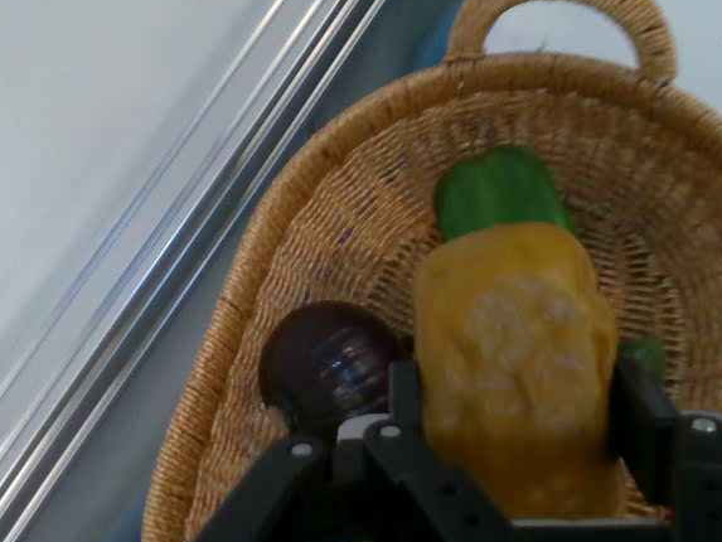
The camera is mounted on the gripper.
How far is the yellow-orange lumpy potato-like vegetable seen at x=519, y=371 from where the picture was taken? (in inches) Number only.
6.4

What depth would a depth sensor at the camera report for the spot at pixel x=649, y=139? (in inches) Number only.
14.6

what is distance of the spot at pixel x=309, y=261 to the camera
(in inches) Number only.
16.8

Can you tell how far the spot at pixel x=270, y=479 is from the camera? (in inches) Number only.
4.8

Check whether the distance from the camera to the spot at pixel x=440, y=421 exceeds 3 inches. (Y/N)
Y

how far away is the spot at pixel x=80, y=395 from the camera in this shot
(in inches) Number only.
20.6

